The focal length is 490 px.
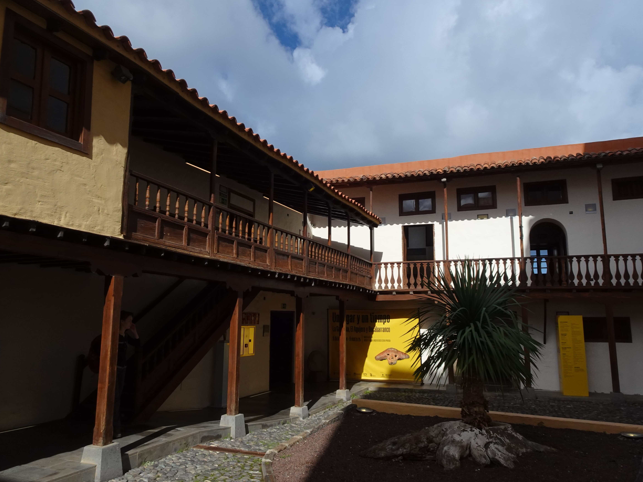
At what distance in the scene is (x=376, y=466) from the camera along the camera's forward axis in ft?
21.9

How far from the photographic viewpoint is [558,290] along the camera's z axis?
1359 centimetres

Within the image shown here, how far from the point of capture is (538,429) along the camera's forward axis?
869 cm

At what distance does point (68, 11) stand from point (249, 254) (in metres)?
4.48

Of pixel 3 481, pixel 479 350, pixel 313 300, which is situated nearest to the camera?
pixel 3 481

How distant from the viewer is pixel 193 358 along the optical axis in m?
8.62

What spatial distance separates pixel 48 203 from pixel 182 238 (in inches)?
78.9

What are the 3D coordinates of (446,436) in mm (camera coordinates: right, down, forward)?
(1808, 2834, 7103)

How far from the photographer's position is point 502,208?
610 inches

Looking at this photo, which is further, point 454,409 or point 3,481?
point 454,409

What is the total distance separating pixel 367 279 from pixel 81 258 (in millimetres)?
10329

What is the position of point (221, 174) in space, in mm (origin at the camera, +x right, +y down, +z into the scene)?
(-2227, -1473, 10977)

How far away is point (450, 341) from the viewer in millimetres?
7509

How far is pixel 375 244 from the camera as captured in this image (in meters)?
17.1

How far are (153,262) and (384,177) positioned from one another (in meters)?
10.5

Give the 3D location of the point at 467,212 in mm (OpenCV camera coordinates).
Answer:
(4735, -908, 15917)

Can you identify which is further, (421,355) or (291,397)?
(291,397)

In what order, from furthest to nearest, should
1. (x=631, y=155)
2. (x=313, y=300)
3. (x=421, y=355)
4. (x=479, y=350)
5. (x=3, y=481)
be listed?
1. (x=313, y=300)
2. (x=631, y=155)
3. (x=421, y=355)
4. (x=479, y=350)
5. (x=3, y=481)

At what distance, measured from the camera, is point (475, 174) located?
1489cm

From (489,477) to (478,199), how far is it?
1110 cm

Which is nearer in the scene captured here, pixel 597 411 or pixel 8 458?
pixel 8 458

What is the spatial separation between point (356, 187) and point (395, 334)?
522 cm

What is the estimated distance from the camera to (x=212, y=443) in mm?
7563
